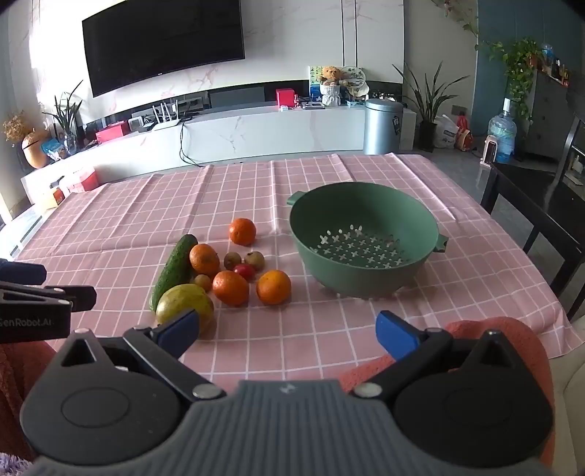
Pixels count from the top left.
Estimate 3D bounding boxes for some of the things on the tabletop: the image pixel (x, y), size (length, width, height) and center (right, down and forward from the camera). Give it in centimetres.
- orange fruit: [274, 287]; [4.0, 3.3, 3.6]; [-2.2, 6.6, 33.0] cm
- orange fruit: [229, 287]; [4.2, 3.1, 3.9]; [-7.5, 6.6, 33.1] cm

